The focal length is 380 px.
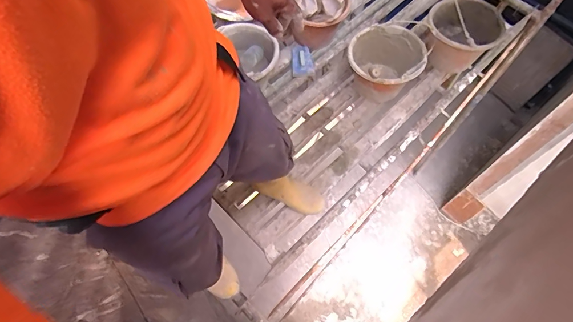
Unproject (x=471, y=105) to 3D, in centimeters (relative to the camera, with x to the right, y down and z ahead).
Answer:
(117.0, -35.3, 237.7)

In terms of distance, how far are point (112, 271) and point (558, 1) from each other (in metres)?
2.146

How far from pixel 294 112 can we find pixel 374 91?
0.328 m

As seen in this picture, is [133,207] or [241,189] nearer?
[133,207]

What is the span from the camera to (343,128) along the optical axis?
1.474 m

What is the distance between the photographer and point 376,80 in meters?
1.341

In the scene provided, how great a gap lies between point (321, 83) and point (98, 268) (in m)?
1.062

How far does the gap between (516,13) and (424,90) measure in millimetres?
690

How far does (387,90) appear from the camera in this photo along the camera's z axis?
143.2 cm

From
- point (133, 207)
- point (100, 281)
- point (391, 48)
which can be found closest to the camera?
point (133, 207)

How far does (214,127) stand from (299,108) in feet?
3.249

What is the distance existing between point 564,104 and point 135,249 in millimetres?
2076

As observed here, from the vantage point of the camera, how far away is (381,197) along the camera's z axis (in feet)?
6.908

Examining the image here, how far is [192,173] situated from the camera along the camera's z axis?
55.4 cm

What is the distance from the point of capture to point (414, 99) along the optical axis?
153.3 centimetres

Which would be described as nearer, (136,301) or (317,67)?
(136,301)

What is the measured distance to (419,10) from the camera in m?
1.812

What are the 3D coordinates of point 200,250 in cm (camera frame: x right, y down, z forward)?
(-16.1, 16.7, 69.8)

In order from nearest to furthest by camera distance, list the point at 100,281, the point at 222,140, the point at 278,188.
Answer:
the point at 222,140 < the point at 100,281 < the point at 278,188

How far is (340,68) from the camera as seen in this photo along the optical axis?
160.2 centimetres

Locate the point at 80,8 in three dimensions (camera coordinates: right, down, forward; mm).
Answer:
(-124, -92, 226)

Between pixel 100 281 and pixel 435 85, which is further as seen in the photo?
pixel 435 85

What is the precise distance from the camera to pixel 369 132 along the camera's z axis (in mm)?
1462
